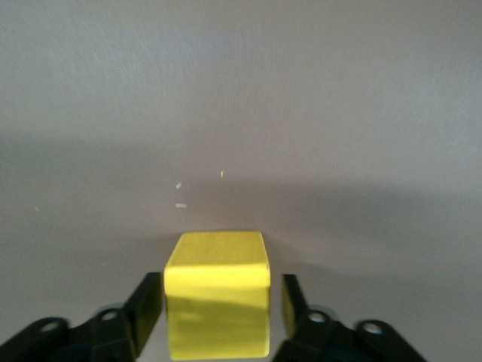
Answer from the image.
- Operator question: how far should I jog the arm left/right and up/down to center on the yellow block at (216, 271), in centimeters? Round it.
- Left 0cm, up 2cm
